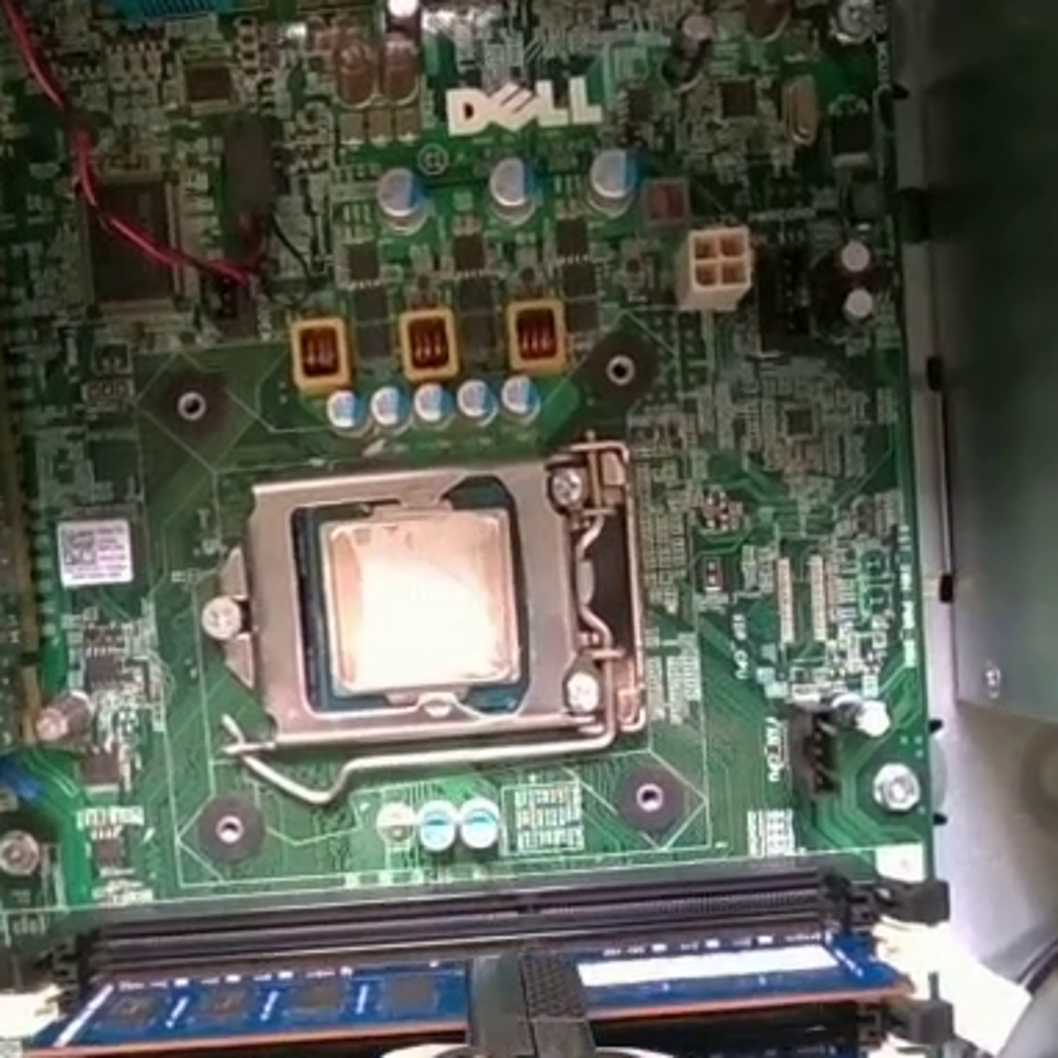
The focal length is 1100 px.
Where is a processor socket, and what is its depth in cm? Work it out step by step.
Position in the image: (378, 599)
Edge pixels: (223, 650), (635, 601)
Size in pixels = sqrt((635 - 223)^2 + (650 - 601)^2) = 415 px
True size ≈ 7.3 cm
Distance = focal length * true size / size in pixels = 1100 * 7.3 / 415 = 19.3 cm
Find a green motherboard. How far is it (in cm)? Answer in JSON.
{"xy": [544, 405], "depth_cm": 19.0}
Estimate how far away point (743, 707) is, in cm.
19.3
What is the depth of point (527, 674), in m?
0.19
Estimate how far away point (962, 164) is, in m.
0.18
